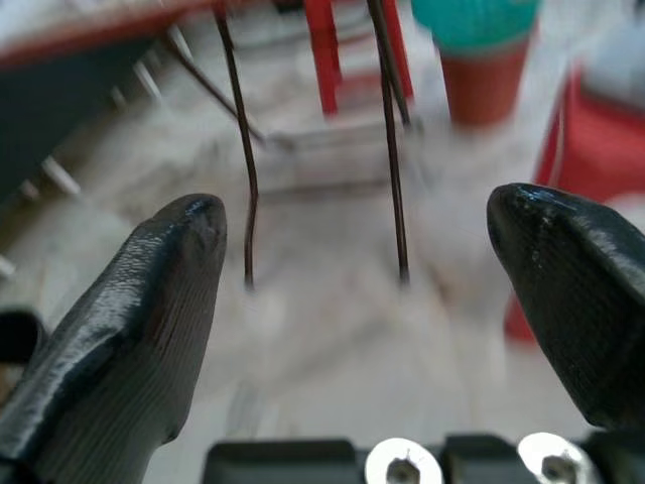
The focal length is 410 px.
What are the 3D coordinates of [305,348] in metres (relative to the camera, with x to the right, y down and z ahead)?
(-0.033, 0.250, 0.927)

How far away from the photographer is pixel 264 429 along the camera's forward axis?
0.840m

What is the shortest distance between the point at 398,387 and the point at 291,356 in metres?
0.245

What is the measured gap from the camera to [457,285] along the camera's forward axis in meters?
0.939

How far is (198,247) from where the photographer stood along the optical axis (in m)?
0.078

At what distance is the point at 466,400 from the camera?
792mm

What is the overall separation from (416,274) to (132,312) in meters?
0.966

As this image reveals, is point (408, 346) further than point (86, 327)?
Yes

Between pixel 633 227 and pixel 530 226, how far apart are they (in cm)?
1.7

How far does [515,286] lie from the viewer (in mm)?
90

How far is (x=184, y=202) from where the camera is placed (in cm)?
8.5

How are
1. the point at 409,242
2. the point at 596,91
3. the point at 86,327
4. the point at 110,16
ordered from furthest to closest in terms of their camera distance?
the point at 409,242 → the point at 596,91 → the point at 110,16 → the point at 86,327

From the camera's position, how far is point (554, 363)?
78 mm

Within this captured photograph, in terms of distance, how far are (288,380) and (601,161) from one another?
695 mm

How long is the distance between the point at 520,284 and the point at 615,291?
2.7 centimetres

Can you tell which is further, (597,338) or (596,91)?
(596,91)

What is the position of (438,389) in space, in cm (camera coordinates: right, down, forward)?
(23.4, 30.1, 81.1)

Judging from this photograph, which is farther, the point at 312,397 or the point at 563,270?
the point at 312,397

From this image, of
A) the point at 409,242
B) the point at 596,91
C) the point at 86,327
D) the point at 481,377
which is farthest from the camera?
the point at 409,242

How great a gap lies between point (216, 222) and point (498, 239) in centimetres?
6.5

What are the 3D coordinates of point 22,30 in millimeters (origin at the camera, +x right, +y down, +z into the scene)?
(-361, -251, 502)

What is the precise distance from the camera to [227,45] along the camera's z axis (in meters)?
0.896

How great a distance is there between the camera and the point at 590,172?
528mm
